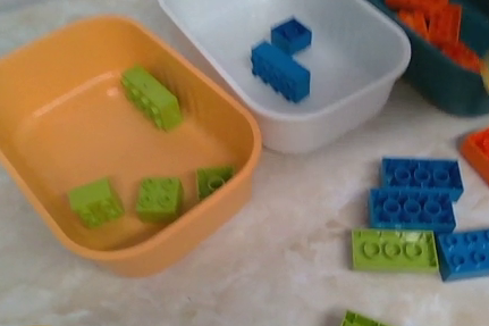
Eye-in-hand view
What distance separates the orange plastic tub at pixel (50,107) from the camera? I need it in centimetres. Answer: 42.7 centimetres
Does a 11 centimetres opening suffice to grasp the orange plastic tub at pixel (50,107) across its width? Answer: No
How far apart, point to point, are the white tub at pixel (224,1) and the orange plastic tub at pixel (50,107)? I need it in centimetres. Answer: 21.4 centimetres
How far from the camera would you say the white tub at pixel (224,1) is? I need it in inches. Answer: 19.3 inches
